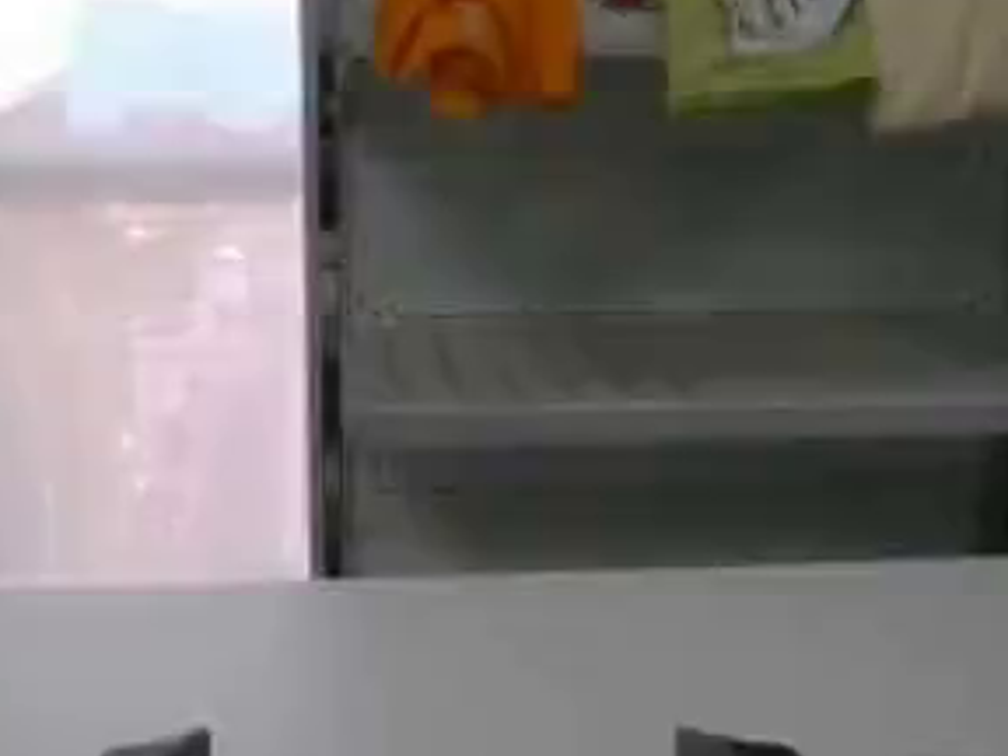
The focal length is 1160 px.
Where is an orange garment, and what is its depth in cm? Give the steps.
Location: (481, 19)
Edges: (376, 24), (579, 24)
Size in pixels = 579 - 376 = 203 px
Real size ≈ 18.2 cm
Depth = focal length * real size / size in pixels = 1160 * 18.2 / 203 = 104.0 cm
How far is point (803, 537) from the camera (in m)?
1.576
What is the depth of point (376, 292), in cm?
147.7
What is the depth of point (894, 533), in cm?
158.0
